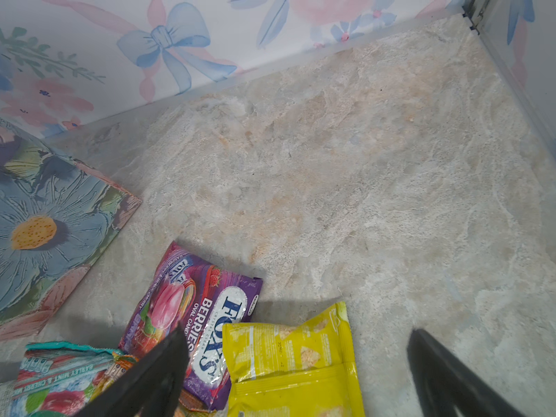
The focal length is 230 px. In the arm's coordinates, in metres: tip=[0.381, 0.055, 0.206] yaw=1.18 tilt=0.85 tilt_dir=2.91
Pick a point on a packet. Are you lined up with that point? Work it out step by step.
Packet: pixel (292, 367)
Where the gripper would land if lowered vertically: (325, 319)
Gap right in the image: about -0.034 m
Gap up in the image: about -0.039 m
Image right, in the arm's axes = (cos(yaw), sin(yaw)) = (cos(1.18), sin(1.18)) = (0.381, 0.925)
Image up, in the arm's axes = (-sin(yaw), cos(yaw)) = (-0.925, 0.381)
Move = gap right * image right + gap up * image up = -0.034 * (0.381, 0.925) + (-0.039) * (-0.925, 0.381) = (0.023, -0.046) m
Target = tip + move = (0.381, 0.055) + (0.023, -0.046) = (0.404, 0.009) m
Distance to move = sqrt(0.023^2 + (-0.046)^2) = 0.051 m
Lined up (within 0.02 m)? 0.051 >= 0.02, so no
